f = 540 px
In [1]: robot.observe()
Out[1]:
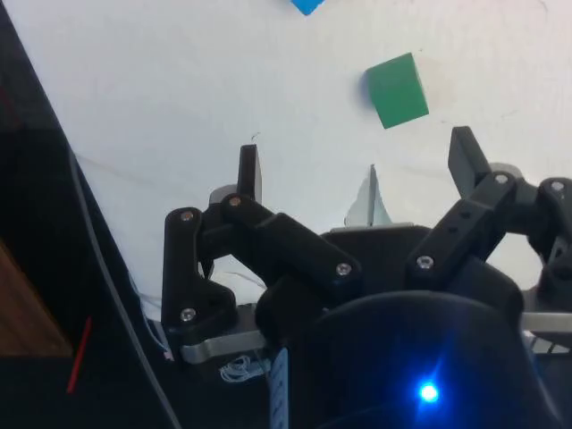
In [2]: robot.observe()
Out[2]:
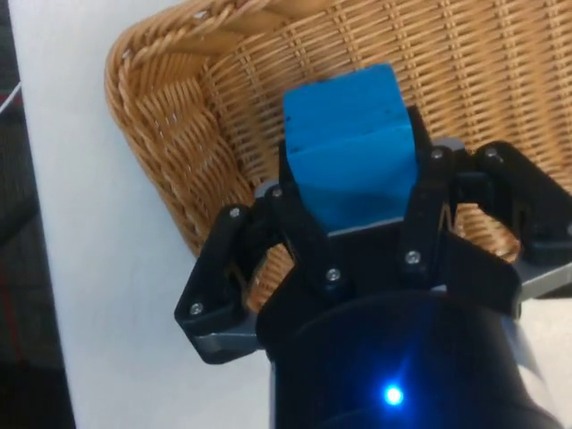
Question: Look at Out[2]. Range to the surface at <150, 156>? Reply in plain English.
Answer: Maybe 27.6 cm.

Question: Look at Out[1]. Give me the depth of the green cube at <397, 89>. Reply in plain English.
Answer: The camera is 56.4 cm from the green cube at <397, 89>.

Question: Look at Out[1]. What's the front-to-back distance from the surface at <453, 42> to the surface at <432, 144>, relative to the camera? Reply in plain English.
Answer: Just about 10.1 cm.

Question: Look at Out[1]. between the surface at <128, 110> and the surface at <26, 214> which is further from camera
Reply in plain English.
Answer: My answer is the surface at <26, 214>.

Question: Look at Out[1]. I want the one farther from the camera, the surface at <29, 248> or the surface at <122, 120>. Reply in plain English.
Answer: It's the surface at <29, 248>.

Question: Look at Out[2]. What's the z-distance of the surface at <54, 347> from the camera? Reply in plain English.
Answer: About 152.5 cm.

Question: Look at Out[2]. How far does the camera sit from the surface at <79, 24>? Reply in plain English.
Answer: Its depth is about 31.3 cm.

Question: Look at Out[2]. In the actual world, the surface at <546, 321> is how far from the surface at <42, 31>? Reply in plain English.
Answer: About 37.5 cm apart.

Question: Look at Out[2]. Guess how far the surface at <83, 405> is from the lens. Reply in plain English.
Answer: About 45.8 cm from the camera.

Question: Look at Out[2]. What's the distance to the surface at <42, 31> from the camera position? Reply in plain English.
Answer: 31.6 cm.

